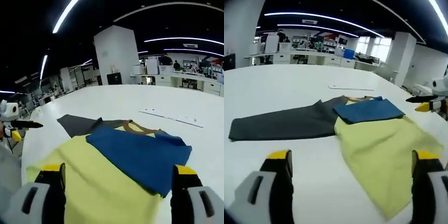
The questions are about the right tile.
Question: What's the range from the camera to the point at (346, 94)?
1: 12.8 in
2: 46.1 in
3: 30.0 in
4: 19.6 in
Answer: 4

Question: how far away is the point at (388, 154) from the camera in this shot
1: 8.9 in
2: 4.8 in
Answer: 1

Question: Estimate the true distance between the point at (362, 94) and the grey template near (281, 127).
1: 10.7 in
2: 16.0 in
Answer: 2

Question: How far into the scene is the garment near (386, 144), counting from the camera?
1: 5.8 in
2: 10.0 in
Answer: 2

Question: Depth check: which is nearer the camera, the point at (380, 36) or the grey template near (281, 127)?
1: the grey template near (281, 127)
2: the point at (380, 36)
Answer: 1

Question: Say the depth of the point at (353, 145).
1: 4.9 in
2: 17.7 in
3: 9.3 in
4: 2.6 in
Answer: 3

